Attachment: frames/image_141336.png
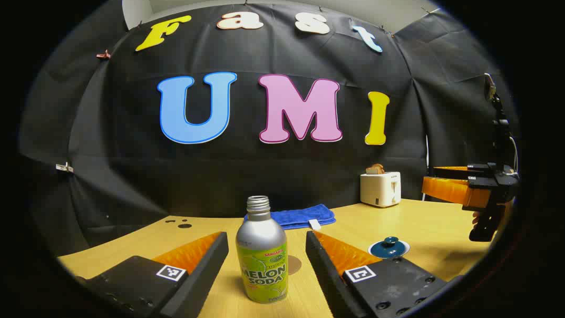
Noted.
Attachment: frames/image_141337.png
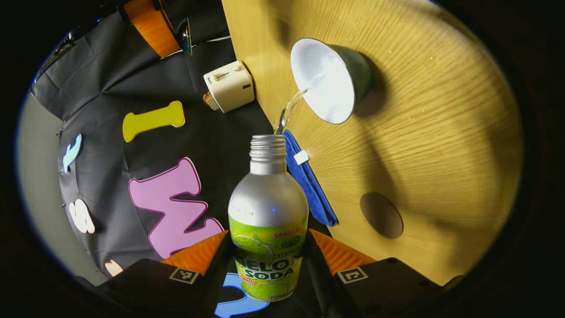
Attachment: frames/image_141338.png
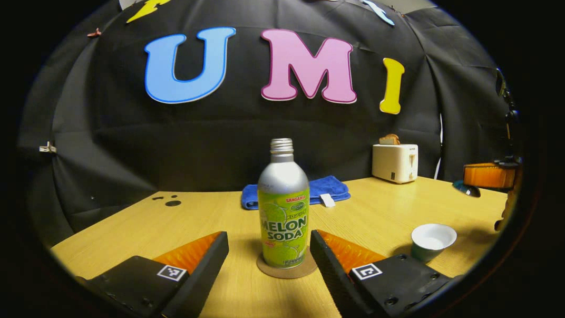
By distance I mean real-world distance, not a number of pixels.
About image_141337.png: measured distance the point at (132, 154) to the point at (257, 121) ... 497 mm
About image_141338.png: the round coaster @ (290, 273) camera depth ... 172 mm
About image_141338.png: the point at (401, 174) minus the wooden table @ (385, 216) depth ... 188 mm
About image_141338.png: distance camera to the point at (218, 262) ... 103 mm
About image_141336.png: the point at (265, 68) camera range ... 557 mm
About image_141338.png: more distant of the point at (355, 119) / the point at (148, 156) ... The point at (355, 119)
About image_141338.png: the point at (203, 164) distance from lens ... 486 mm
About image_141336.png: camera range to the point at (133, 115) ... 446 mm
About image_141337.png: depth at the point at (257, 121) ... 570 mm
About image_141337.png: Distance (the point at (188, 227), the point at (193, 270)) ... 462 mm
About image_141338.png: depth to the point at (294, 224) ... 171 mm
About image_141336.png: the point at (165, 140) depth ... 491 mm
